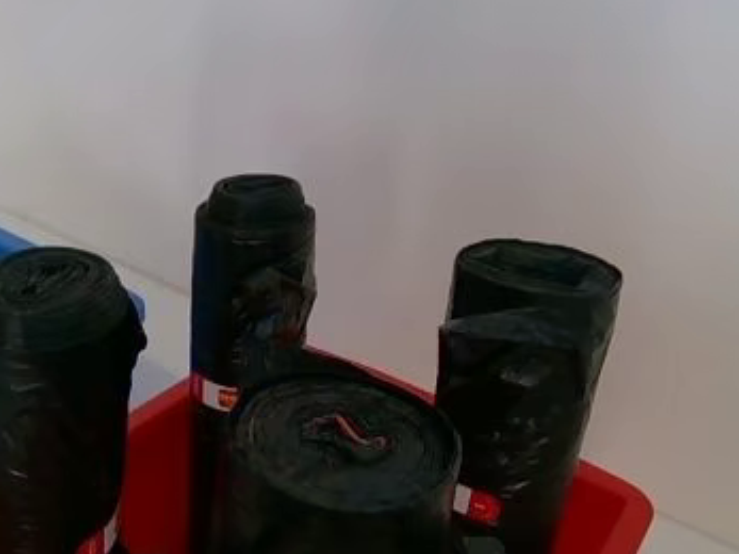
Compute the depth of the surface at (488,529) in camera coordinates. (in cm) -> About 25.9 cm.
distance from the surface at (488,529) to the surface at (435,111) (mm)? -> Somewhere around 218 mm.
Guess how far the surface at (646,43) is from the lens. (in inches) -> It's roughly 13.9 in from the lens.
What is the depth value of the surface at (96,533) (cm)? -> 21.3 cm from the camera.
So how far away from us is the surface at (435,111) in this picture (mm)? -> About 411 mm.
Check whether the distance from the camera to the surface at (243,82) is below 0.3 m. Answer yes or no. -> no
